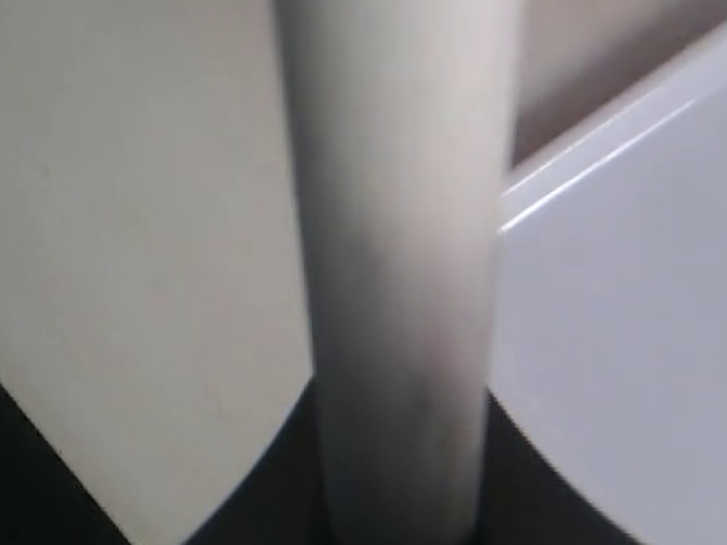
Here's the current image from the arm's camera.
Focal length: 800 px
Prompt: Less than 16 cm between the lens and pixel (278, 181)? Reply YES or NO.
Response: NO

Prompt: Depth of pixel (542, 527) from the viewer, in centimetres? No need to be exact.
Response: 8 cm

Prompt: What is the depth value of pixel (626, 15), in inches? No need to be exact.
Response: 11 in

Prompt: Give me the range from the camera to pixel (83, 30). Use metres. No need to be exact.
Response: 0.30 m

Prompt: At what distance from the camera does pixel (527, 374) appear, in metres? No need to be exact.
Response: 0.29 m

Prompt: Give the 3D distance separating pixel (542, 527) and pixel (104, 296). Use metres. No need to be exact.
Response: 0.26 m

